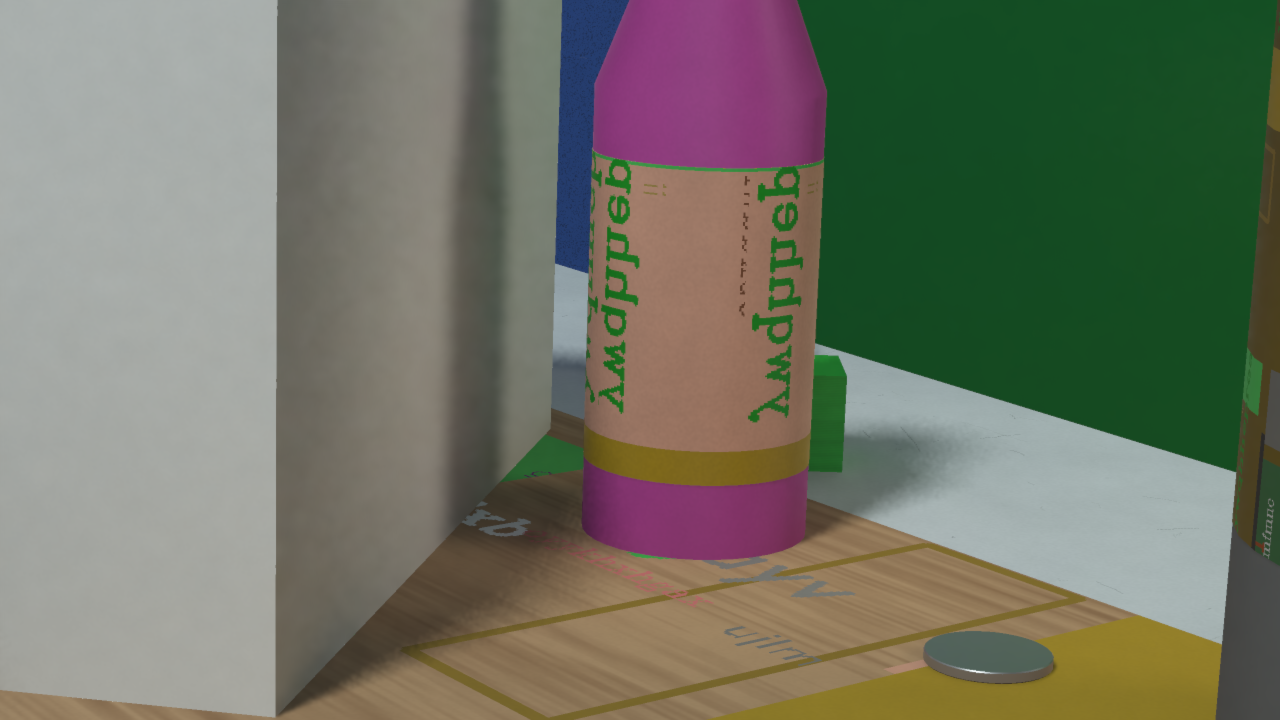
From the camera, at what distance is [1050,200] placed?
931mm

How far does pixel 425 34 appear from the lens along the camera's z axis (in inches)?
17.70

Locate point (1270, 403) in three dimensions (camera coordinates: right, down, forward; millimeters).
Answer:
(90, 6, 353)

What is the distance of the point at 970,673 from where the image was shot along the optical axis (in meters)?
0.42

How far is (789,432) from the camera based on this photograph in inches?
19.13

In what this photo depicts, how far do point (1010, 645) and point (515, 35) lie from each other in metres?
0.17

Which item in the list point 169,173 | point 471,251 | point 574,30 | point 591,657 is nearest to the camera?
point 169,173

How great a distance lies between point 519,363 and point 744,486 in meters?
0.08

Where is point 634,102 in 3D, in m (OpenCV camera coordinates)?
(-0.001, -0.049, 0.469)

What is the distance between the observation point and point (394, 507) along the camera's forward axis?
452 millimetres

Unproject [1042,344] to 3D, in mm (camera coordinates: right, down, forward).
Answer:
(153, -6, 942)

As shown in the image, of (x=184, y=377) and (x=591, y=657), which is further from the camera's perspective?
(x=591, y=657)

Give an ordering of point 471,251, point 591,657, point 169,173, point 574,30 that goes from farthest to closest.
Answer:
point 574,30 → point 471,251 → point 591,657 → point 169,173

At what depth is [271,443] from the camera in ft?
1.25

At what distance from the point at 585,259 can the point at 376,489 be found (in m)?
3.12

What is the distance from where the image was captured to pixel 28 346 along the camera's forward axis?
0.39 meters

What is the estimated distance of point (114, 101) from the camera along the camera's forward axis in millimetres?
375

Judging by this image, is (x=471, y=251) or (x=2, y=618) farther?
(x=471, y=251)

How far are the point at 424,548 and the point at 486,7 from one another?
0.11 meters

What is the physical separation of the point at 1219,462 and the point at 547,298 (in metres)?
0.38

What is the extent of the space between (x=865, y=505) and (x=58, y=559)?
0.20 metres

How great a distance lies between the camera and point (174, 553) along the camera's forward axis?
38.8cm

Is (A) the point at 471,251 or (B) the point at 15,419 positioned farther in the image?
(A) the point at 471,251
